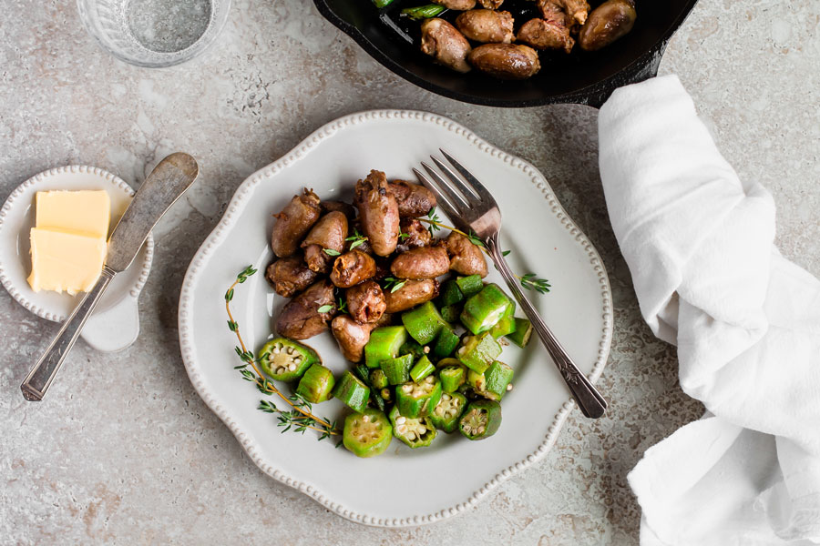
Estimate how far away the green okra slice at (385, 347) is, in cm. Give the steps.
Edge pixels: (364, 355), (406, 331)
Real span ≈ 3.1 cm
Span in the image = √((406 − 364)² + (355 − 331)²) = 48 px
Focal length ≈ 1300 px
Depth = focal length × real span ÷ span in the image = 1300 × 3.1 ÷ 48 = 84.0 cm
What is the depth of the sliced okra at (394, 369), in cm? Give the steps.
Edge pixels: (380, 366), (413, 358)
Real span ≈ 2.2 cm
Span in the image = √((413 − 380)² + (366 − 358)²) = 34 px
Depth = focal length × real span ÷ span in the image = 1300 × 2.2 ÷ 34 = 84.1 cm
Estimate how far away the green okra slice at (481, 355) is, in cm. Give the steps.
Edge pixels: (492, 336), (464, 365)
Real span ≈ 2.5 cm
Span in the image = √((492 − 464)² + (365 − 336)²) = 40 px
Depth = focal length × real span ÷ span in the image = 1300 × 2.5 ÷ 40 = 81.2 cm
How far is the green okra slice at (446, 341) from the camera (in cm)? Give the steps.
Edge pixels: (453, 329), (437, 357)
Real span ≈ 2.0 cm
Span in the image = √((453 − 437)² + (357 − 329)²) = 32 px
Depth = focal length × real span ÷ span in the image = 1300 × 2.0 ÷ 32 = 81.2 cm
